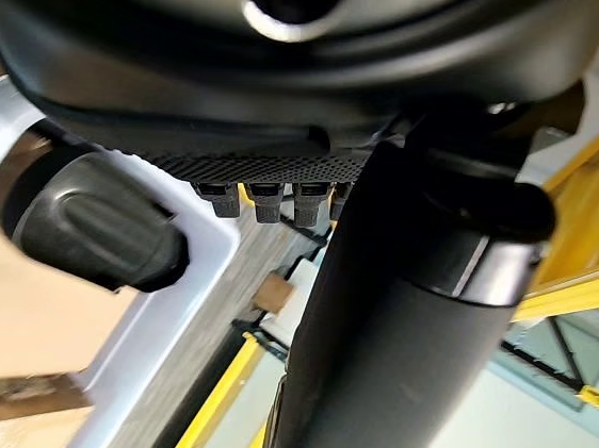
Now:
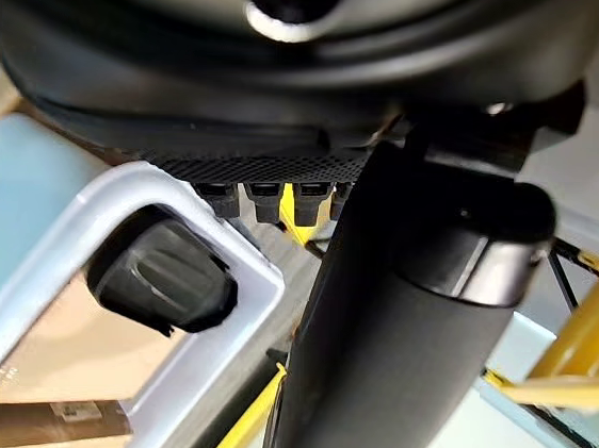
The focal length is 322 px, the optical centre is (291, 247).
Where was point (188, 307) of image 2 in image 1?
[135, 264]
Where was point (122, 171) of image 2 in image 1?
hidden
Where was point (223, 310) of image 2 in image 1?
[176, 268]
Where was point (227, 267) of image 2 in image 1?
[172, 215]
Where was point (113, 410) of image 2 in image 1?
[65, 384]
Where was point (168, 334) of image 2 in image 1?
[116, 292]
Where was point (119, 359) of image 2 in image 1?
[63, 326]
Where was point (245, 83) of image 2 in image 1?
on the gripper
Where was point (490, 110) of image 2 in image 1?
on the gripper
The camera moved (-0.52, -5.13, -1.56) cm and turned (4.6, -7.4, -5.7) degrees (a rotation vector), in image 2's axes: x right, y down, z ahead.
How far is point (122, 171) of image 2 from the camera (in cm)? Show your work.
Match in image 1: hidden, so can't triangulate
Depth ~ 27.6 cm
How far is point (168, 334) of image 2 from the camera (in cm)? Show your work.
Match in image 1: (116, 292)
Lens distortion: small
Corrected for the turn = (116, 292) rotated by (-4.6, 7.4, 5.7) degrees = (160, 300)
Shift in y = 300 - 334 = -34 px
Pixels from centre = 300 - 247 = 53 px
Depth = (focal length * move down - pixels from centre * move ahead) / shift = (322 * (-5.13) - 53 * (-1.56)) / (-34) = (-1651.86 - (-82.68)) / (-34) = -1569.18 / (-34) = 46.2 cm
